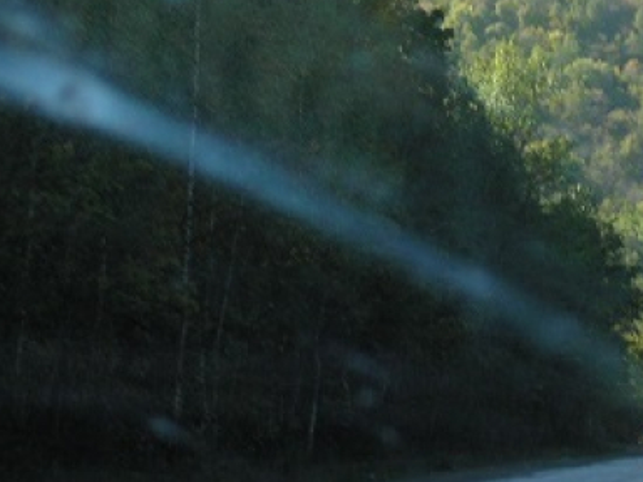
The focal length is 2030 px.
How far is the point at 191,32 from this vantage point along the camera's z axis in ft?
126

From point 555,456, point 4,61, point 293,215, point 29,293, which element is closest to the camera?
point 4,61

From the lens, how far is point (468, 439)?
69.8m

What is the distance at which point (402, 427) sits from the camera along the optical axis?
6192cm

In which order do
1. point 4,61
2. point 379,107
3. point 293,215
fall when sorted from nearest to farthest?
point 4,61 → point 293,215 → point 379,107

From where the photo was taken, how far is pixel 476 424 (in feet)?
234

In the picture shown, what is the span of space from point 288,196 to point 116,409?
25.0ft

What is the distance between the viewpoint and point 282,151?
4182 cm

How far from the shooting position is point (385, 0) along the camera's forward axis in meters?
72.1

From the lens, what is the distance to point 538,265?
77.9 m

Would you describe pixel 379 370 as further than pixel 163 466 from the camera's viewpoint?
Yes

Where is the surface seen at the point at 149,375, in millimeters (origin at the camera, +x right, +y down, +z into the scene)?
(-3328, 2613, 39405)

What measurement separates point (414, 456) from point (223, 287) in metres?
19.6

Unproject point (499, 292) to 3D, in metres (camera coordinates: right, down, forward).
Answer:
(6.51, 1.86, 74.00)

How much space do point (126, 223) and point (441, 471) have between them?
19.4 m

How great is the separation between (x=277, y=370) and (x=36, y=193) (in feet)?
63.7

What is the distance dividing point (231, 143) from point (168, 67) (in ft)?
10.5

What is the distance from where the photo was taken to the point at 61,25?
2993cm

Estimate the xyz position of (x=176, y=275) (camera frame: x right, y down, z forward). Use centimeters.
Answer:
(-276, 65, 3861)

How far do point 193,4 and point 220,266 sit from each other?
6435 millimetres

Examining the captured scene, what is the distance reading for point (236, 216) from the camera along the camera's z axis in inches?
1634

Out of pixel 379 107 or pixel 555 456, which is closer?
pixel 379 107

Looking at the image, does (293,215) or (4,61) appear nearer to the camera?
(4,61)
